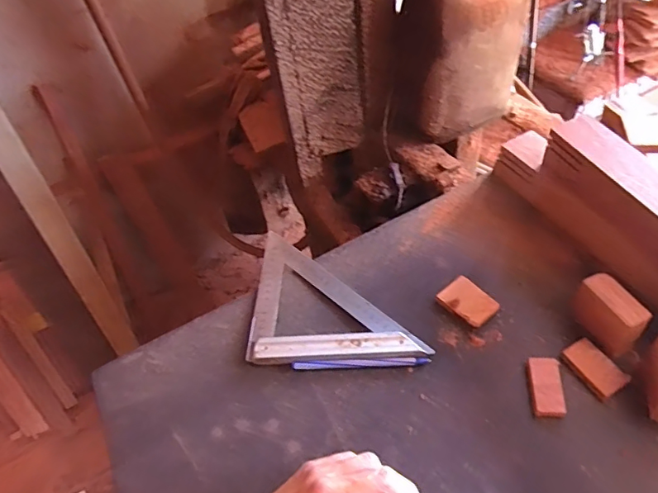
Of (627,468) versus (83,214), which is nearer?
(627,468)

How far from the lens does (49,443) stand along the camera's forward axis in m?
1.327

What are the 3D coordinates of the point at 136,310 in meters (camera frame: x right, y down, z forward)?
(-0.580, 0.193, 1.567)

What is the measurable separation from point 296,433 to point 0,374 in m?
1.082

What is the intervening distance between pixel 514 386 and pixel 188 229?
3.998 feet

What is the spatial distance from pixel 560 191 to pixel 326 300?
30.3cm

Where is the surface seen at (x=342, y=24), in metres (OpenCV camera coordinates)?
(0.020, -0.312, 0.682)

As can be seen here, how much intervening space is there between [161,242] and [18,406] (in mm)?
530

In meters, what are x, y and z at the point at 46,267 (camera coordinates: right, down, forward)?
(-0.676, 0.049, 1.248)

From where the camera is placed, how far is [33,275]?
1.239m

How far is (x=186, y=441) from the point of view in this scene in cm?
48.6

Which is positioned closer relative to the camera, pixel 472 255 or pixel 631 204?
pixel 631 204

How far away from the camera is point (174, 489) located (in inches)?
18.26

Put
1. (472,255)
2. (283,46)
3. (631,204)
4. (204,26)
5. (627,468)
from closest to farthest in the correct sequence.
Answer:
(627,468) < (631,204) < (472,255) < (283,46) < (204,26)

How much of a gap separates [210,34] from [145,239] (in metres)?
0.607

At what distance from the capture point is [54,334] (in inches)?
53.97

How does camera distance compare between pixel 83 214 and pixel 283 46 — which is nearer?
pixel 283 46

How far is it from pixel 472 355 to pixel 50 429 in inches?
49.88

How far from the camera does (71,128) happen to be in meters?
1.166

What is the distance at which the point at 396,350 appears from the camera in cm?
50.7

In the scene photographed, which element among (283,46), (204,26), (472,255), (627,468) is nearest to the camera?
(627,468)

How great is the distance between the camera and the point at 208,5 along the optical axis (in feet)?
3.929

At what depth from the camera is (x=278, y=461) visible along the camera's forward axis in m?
0.467
